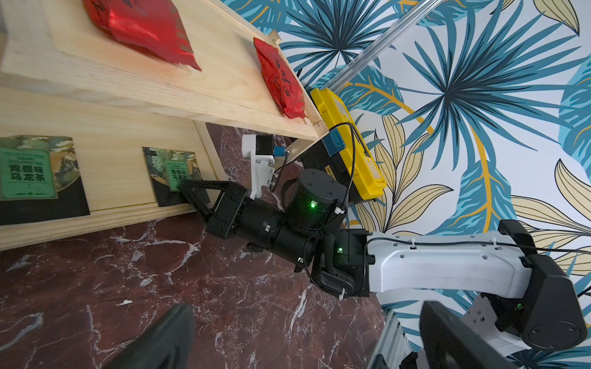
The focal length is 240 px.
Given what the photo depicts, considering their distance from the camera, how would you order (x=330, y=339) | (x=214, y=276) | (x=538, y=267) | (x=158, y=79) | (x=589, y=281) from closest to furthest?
(x=158, y=79)
(x=538, y=267)
(x=214, y=276)
(x=330, y=339)
(x=589, y=281)

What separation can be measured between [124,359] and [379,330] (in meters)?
0.737

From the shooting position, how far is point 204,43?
0.230 meters

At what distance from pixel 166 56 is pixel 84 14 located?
0.044m

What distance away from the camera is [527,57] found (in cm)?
59.6

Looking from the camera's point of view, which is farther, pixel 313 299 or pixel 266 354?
pixel 313 299

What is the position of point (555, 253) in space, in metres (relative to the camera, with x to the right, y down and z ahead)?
(0.651, 0.162, 0.575)

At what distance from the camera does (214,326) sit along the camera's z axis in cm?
33.5

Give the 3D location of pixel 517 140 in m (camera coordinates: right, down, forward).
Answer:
(0.595, -0.112, 0.609)

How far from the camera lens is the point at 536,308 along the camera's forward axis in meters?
0.269

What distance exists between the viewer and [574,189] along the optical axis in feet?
1.815

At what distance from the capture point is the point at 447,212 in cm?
69.9

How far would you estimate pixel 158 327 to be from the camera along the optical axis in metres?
0.080

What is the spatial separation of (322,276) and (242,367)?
0.165 metres

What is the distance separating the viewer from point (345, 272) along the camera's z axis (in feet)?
1.030

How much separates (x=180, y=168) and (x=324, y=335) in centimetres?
40.3

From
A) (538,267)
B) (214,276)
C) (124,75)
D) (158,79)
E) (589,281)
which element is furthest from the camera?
(589,281)

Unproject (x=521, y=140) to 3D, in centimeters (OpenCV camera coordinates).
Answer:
(60.0, -11.1, 60.5)

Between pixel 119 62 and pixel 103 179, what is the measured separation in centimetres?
20.3

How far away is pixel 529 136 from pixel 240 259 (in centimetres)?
76.7

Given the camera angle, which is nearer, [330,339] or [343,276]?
[343,276]

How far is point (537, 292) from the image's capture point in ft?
0.859

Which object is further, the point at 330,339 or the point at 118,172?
the point at 330,339
